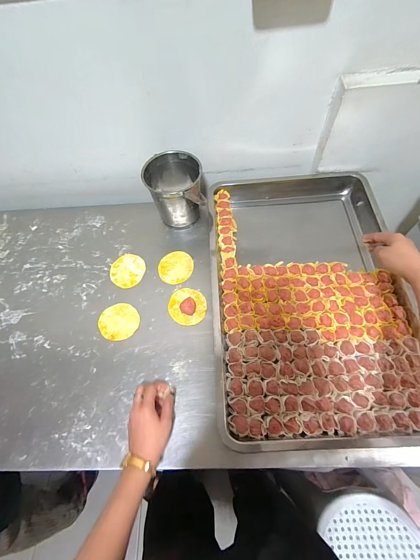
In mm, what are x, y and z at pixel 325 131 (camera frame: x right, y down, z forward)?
(261, -336, 624)

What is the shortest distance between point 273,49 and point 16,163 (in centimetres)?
96.3

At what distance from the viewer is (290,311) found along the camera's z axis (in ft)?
1.80

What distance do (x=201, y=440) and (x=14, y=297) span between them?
51.9cm

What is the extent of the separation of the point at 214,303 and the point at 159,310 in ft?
0.42

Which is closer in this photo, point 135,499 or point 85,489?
point 135,499

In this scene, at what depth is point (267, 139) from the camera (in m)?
0.66

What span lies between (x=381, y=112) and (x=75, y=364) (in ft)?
2.70

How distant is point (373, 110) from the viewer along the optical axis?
58.2cm

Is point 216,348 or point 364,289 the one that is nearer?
point 216,348

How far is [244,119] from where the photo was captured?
621 millimetres

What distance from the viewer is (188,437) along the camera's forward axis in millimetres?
484

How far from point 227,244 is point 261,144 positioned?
0.865 ft

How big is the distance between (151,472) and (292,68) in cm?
75.5

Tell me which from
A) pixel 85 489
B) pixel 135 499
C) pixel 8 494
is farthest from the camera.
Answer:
pixel 85 489

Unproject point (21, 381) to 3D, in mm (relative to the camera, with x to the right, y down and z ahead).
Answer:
(-371, 199, 541)

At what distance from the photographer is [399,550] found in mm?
642

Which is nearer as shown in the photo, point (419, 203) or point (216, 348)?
point (216, 348)

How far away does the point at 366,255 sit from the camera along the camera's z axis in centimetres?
61.8

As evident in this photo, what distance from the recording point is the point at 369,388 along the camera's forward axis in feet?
1.56

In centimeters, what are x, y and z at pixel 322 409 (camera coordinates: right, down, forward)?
(18.9, 21.7, 46.2)

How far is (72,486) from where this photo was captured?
3.493 feet

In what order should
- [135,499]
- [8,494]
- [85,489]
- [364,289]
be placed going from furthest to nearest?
1. [85,489]
2. [8,494]
3. [364,289]
4. [135,499]
